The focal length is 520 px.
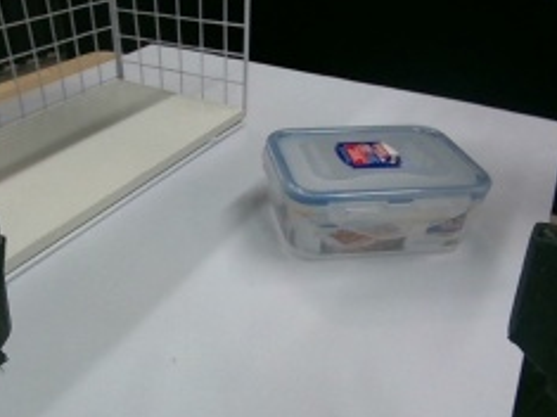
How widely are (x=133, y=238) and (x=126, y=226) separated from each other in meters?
0.014

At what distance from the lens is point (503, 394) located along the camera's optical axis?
24.7 centimetres

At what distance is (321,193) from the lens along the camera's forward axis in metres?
0.295

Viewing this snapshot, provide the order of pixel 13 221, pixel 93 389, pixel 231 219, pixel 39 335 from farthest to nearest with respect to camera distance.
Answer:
pixel 231 219
pixel 13 221
pixel 39 335
pixel 93 389

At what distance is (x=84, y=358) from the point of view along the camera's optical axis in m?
0.242

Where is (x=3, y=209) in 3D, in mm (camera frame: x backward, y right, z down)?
(-319, -182, 1)

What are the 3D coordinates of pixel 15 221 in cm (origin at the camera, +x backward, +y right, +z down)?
(-30.9, -16.8, 0.8)

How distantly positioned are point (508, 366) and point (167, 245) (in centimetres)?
19.9

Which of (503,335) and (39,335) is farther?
(503,335)

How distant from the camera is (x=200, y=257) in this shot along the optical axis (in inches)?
12.42

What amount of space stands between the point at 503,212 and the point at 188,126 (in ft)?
0.836

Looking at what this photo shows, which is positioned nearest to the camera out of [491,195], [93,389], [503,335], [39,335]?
[93,389]

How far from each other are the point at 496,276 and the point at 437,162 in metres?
0.076

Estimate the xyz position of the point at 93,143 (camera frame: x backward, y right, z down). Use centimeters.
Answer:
(-40.6, -15.1, -5.3)

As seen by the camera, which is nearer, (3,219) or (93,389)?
(93,389)

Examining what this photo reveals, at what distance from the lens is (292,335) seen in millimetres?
267

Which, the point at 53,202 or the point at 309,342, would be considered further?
the point at 53,202

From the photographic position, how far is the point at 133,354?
246 mm

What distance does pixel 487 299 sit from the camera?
0.302 m

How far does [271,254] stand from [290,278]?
2.4 cm

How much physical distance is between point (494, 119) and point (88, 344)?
17.33 inches

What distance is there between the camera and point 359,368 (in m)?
0.252

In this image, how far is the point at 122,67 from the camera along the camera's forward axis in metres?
0.540
